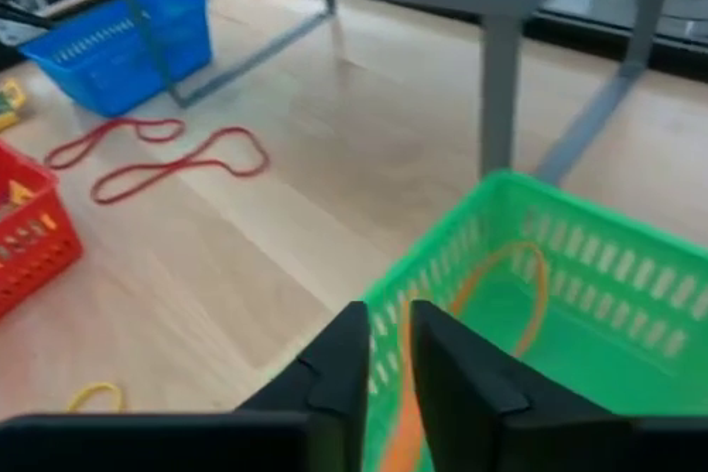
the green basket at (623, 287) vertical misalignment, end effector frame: Down 3 cm.
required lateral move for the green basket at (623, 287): Right.
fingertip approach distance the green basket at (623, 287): 7 cm.
